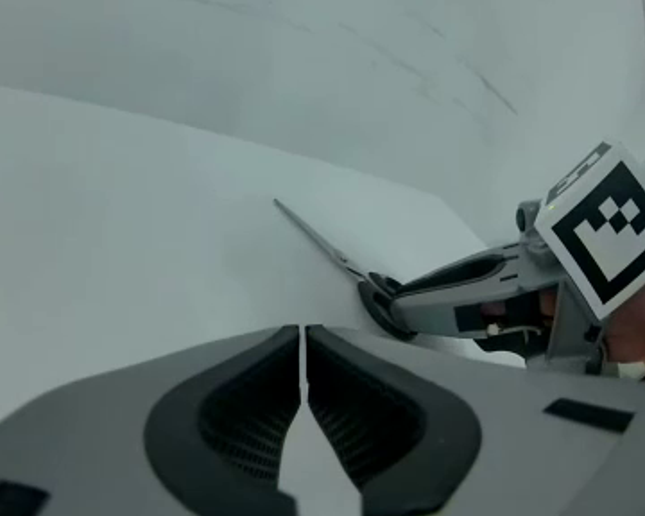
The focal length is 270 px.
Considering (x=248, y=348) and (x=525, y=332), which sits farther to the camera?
(x=525, y=332)

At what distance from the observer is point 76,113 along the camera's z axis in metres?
0.191

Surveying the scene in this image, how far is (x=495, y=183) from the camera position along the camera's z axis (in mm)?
999

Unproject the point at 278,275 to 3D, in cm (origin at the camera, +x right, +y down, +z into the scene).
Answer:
(-3.3, 1.4, 20.9)

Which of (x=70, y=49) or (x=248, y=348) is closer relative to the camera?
(x=248, y=348)

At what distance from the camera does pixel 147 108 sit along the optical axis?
1.268 ft

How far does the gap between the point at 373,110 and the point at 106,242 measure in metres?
0.597

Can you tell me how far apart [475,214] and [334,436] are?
1228mm

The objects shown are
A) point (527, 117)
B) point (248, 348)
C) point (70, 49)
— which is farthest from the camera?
point (527, 117)

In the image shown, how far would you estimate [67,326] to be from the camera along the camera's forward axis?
0.356 feet

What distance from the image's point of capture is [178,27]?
1.000ft

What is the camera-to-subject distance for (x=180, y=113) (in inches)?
16.45

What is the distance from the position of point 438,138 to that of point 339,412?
0.799m

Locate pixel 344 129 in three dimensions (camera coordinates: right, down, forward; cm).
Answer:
(5.6, -29.4, 57.6)

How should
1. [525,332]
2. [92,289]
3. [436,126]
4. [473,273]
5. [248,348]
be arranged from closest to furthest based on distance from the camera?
[248,348] < [92,289] < [525,332] < [473,273] < [436,126]

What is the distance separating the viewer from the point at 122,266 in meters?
0.146

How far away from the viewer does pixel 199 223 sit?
20.1cm

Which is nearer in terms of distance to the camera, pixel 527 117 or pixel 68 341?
pixel 68 341

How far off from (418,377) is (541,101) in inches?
47.39

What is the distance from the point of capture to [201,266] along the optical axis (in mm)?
179

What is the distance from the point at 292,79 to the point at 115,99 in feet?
1.132

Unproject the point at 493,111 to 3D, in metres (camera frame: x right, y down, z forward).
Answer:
(0.561, -0.435, 0.707)

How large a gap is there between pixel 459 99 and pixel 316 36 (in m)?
0.460
